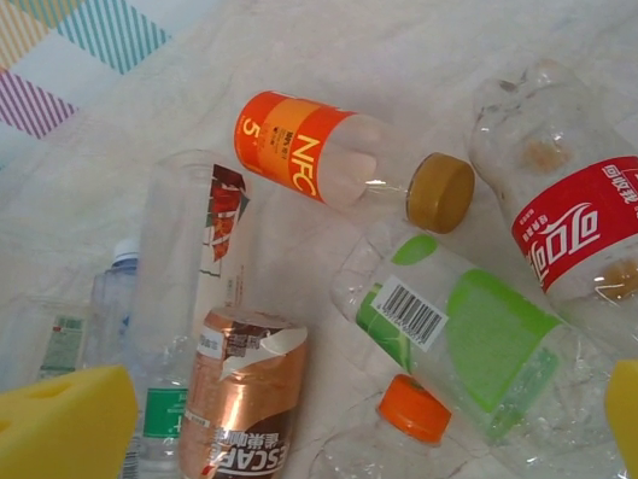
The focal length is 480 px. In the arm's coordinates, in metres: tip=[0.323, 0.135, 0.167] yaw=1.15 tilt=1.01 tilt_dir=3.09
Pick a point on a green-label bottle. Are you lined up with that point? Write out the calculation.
Green-label bottle: pixel (475, 334)
Spot straight below the gripper: (508, 409)
Error right in the image: about -0.008 m
Error up in the image: about 0.028 m
Image right, in the arm's axes = (cos(yaw), sin(yaw)) = (cos(1.15), sin(1.15)) = (0.408, 0.913)
Image up, in the arm's axes = (-sin(yaw), cos(yaw)) = (-0.913, 0.408)
Move = error right * image right + error up * image up = -0.008 * (0.408, 0.913) + 0.028 * (-0.913, 0.408) = (-0.029, 0.004) m
Goal = tip + move = (0.323, 0.135) + (-0.029, 0.004) = (0.294, 0.139) m
Length of the move = sqrt((-0.029)^2 + 0.004^2) = 0.029 m
Lined up (within 0.02 m)? 0.029 >= 0.02, so no
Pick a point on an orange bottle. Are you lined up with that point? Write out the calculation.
Orange bottle: pixel (320, 155)
Spot straight below the gripper: (508, 409)
Error right in the image: about -0.083 m
Error up in the image: about 0.132 m
Image right, in the arm's axes = (cos(yaw), sin(yaw)) = (cos(1.15), sin(1.15)) = (0.408, 0.913)
Image up, in the arm's axes = (-sin(yaw), cos(yaw)) = (-0.913, 0.408)
Move = error right * image right + error up * image up = -0.083 * (0.408, 0.913) + 0.132 * (-0.913, 0.408) = (-0.154, -0.022) m
Goal = tip + move = (0.323, 0.135) + (-0.154, -0.022) = (0.169, 0.113) m
Length of the move = sqrt((-0.154)^2 + (-0.022)^2) = 0.156 m
Lined up (within 0.02 m)? 0.156 >= 0.02, so no
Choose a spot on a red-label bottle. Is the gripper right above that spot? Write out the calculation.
Red-label bottle: pixel (596, 232)
Spot straight below the gripper: (508, 409)
Error right in the image: about 0.042 m
Error up in the image: about 0.058 m
Image right, in the arm's axes = (cos(yaw), sin(yaw)) = (cos(1.15), sin(1.15)) = (0.408, 0.913)
Image up, in the arm's axes = (-sin(yaw), cos(yaw)) = (-0.913, 0.408)
Move = error right * image right + error up * image up = 0.042 * (0.408, 0.913) + 0.058 * (-0.913, 0.408) = (-0.036, 0.062) m
Goal = tip + move = (0.323, 0.135) + (-0.036, 0.062) = (0.287, 0.197) m
Length of the move = sqrt((-0.036)^2 + 0.062^2) = 0.072 m
Lined up (within 0.02 m)? 0.072 >= 0.02, so no
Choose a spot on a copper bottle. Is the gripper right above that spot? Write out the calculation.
Copper bottle: pixel (239, 413)
Spot straight below the gripper: (508, 409)
Error right in the image: about -0.135 m
Error up in the image: about 0.003 m
Image right, in the arm's axes = (cos(yaw), sin(yaw)) = (cos(1.15), sin(1.15)) = (0.408, 0.913)
Image up, in the arm's axes = (-sin(yaw), cos(yaw)) = (-0.913, 0.408)
Move = error right * image right + error up * image up = -0.135 * (0.408, 0.913) + 0.003 * (-0.913, 0.408) = (-0.058, -0.122) m
Goal = tip + move = (0.323, 0.135) + (-0.058, -0.122) = (0.265, 0.013) m
Length of the move = sqrt((-0.058)^2 + (-0.122)^2) = 0.135 m
Lined up (within 0.02 m)? 0.135 >= 0.02, so no
